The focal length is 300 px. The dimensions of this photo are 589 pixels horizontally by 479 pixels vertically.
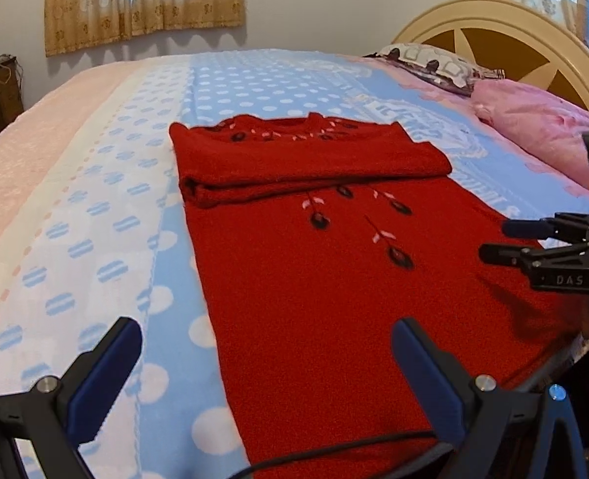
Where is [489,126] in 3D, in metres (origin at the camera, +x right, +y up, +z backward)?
(0.602, 0.333, -0.724)

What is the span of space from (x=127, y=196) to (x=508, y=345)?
41.3 cm

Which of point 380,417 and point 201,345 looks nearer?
point 380,417

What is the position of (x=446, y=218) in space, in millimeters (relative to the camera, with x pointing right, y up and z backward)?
(171, 22, -307)

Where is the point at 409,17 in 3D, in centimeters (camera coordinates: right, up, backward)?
(79.2, 141.4, -144.9)

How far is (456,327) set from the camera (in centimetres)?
19.4

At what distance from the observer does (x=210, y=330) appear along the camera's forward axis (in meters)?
0.195

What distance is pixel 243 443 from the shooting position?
0.429 feet

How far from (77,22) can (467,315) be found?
2497 millimetres

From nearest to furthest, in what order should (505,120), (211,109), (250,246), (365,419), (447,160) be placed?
(365,419), (250,246), (447,160), (211,109), (505,120)

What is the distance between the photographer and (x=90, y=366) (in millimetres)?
68

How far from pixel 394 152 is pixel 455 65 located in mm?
960

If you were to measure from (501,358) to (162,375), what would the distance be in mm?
234

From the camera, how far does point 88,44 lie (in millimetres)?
1416

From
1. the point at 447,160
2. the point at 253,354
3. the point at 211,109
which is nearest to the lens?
the point at 253,354

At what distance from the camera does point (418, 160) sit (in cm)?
39.9

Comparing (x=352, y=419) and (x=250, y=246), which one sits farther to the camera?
(x=250, y=246)

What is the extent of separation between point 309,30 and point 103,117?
6.753 ft

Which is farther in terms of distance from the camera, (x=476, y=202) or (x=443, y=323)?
(x=476, y=202)

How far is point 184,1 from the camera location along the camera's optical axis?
1.493 meters

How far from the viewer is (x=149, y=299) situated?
21.2cm

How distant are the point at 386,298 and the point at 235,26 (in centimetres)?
229.9

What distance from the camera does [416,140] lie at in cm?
53.7
